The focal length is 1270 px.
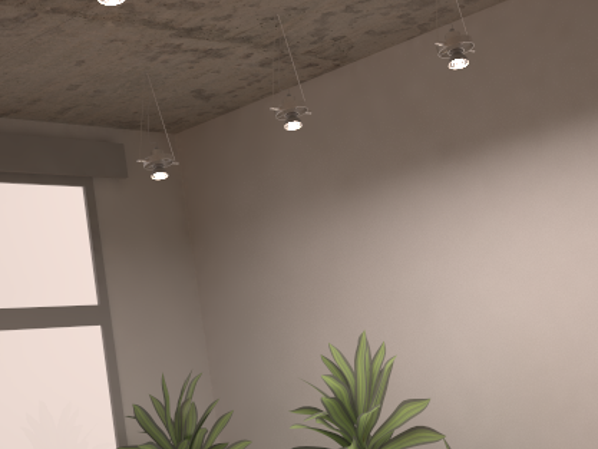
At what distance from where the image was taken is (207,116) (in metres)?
6.54

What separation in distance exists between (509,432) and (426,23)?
1.80m

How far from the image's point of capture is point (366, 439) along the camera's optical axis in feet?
16.3

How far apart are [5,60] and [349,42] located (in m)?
1.48

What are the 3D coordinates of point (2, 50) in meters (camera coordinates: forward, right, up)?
(5.09, -1.17, 0.68)

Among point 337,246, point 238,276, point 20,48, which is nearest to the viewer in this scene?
point 20,48

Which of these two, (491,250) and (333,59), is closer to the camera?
(491,250)

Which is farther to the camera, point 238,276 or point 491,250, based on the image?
point 238,276

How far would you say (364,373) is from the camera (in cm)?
498

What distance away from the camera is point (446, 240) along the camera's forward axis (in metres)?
5.56

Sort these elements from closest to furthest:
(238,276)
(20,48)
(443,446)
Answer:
(20,48), (443,446), (238,276)

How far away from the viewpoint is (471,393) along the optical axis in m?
5.45

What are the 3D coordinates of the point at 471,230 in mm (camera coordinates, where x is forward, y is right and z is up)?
(5465, 747, -25)

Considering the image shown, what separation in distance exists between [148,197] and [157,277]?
0.42 metres

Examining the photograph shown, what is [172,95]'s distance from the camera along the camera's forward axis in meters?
6.06

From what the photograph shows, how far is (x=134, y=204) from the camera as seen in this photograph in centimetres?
648

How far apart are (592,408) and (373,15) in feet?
6.07

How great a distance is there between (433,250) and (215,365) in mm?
1532

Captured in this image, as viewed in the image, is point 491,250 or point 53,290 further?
point 53,290

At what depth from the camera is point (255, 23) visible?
17.1 feet

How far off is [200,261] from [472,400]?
1.84 metres

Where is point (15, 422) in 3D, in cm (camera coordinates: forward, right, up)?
(569, -127, -89)

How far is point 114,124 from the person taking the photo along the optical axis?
6.42m
